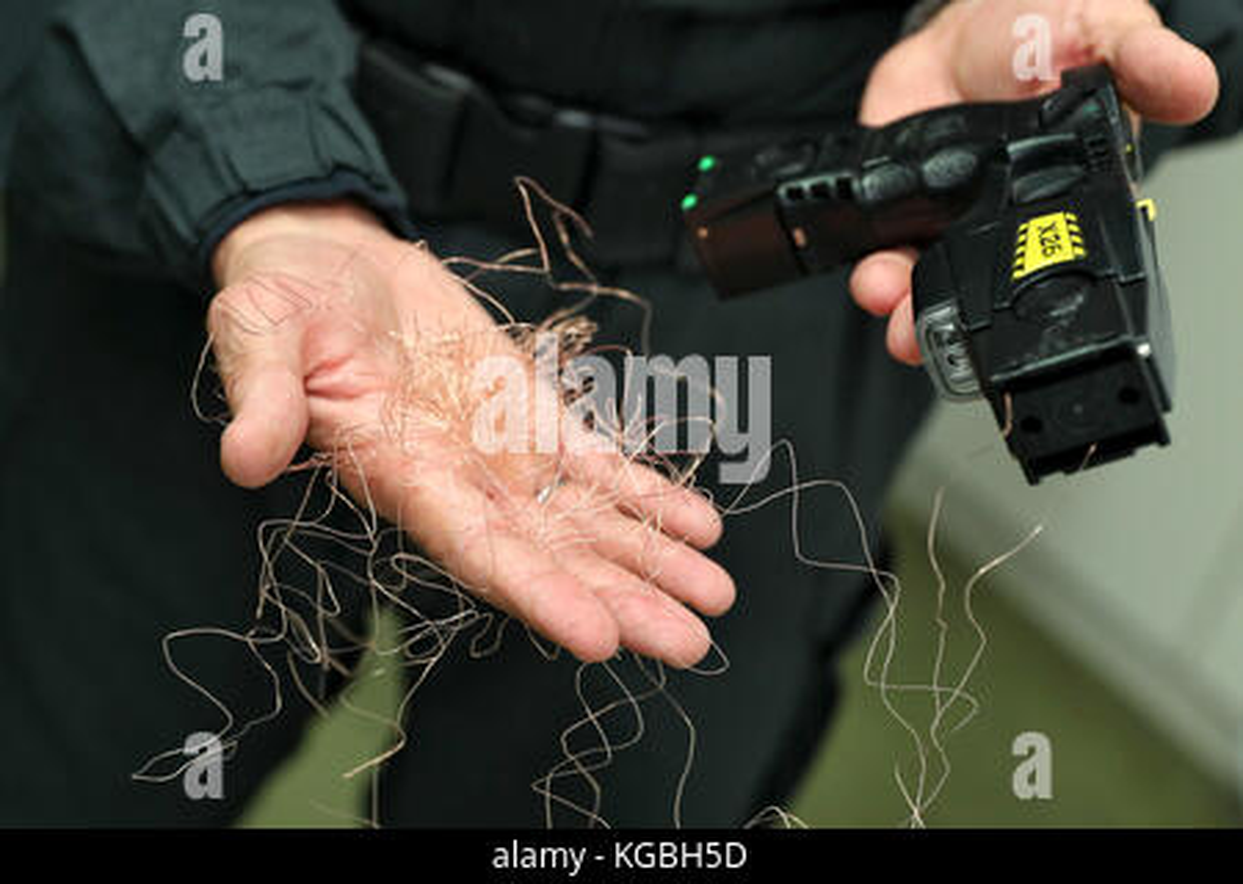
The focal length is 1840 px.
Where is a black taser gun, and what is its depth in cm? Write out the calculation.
Location: (981, 261)
Endpoints: (700, 161), (1169, 343)
Apparent size = sqrt((1169 - 700)**2 + (343 - 161)**2) = 503 px
True size ~ 15.5 cm
Distance from the camera = focal length * true size / apparent size = 1840 * 15.5 / 503 = 56.7 cm
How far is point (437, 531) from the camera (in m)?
0.58
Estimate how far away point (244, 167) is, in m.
0.63
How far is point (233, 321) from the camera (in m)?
0.57
